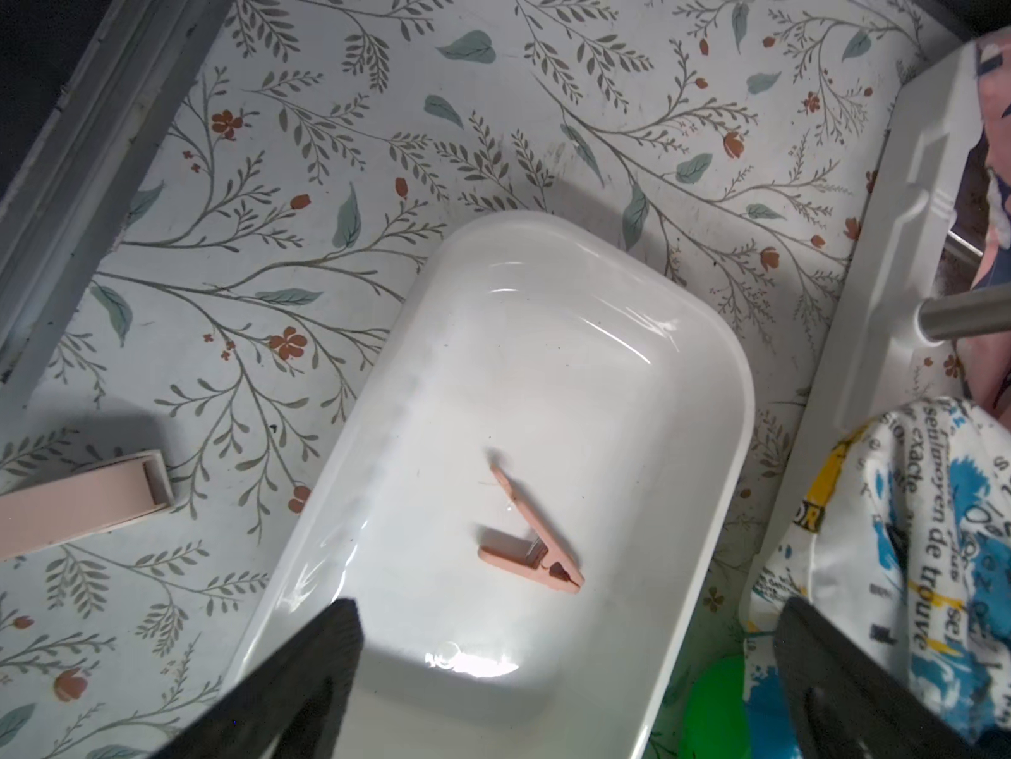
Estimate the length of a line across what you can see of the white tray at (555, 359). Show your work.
True size ≈ 16.0 cm
Edge pixels: (341, 436), (693, 605)
Size in the image = √((693 − 341)² + (605 − 436)²) = 390 px
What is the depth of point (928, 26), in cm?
32.5
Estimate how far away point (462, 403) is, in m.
0.23
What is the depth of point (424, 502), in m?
0.22
